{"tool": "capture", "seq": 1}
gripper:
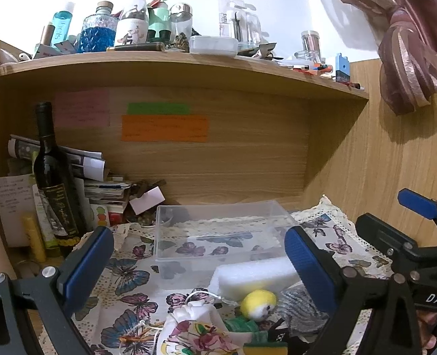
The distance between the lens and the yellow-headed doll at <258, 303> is 22 centimetres.
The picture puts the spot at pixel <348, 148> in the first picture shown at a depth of 44 centimetres.
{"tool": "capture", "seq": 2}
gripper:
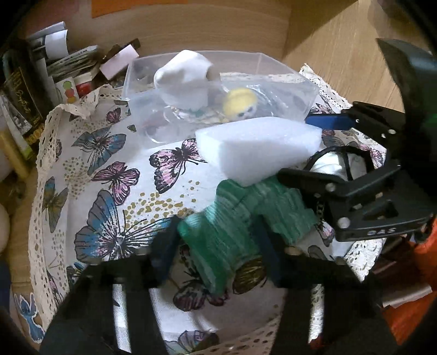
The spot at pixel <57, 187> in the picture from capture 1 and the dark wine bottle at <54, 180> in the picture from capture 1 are 1 centimetre apart.
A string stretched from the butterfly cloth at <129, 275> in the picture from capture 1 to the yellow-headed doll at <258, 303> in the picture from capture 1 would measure 21 centimetres.
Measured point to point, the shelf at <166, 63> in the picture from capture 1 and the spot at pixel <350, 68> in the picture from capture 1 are 45 centimetres apart.
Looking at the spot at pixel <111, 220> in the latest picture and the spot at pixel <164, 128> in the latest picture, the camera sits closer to the spot at pixel <111, 220> in the latest picture.
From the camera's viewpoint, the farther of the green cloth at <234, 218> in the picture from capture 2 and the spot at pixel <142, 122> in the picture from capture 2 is the spot at pixel <142, 122> in the picture from capture 2.
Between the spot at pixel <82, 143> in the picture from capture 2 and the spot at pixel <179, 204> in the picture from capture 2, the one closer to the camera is the spot at pixel <179, 204> in the picture from capture 2.
